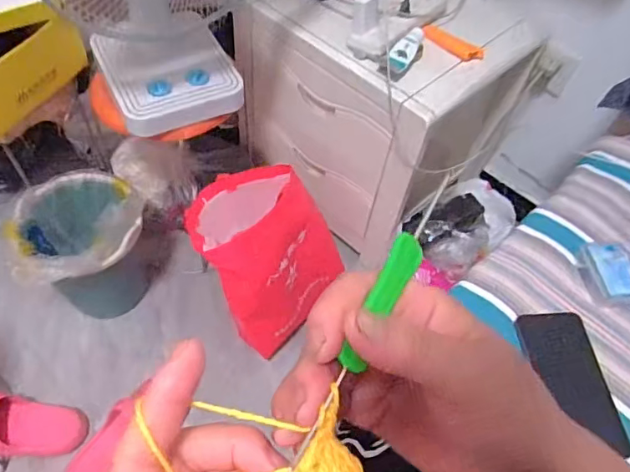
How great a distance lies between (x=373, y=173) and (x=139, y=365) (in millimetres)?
647

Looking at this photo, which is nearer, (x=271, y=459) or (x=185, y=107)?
(x=271, y=459)

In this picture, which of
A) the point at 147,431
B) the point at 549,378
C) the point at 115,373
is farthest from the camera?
the point at 115,373

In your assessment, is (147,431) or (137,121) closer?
(147,431)

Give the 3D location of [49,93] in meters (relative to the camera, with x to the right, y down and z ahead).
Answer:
(-0.500, -0.267, 0.954)

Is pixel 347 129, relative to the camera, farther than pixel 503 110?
No

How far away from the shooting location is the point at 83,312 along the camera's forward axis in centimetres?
113.9

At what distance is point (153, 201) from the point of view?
1.210 meters

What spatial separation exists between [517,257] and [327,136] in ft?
1.854

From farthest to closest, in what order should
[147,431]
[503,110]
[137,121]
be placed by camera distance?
[503,110] > [137,121] > [147,431]

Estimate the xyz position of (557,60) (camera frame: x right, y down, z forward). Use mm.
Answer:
(524, -379, 1175)

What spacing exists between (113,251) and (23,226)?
0.640 ft

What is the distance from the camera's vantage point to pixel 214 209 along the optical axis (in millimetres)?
1011

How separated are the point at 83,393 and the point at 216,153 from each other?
651 millimetres

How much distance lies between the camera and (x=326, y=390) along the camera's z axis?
0.181 meters

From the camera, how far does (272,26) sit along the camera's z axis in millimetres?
1076

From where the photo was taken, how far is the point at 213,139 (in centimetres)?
131.1

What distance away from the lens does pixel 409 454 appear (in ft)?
0.762

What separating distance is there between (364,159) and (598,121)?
21.09 inches

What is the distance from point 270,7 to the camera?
3.591 feet

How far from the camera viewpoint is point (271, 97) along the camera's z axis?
119.7 centimetres

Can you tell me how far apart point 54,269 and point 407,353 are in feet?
2.872

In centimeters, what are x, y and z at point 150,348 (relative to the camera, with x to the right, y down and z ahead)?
(-36.2, 24.8, 110.1)
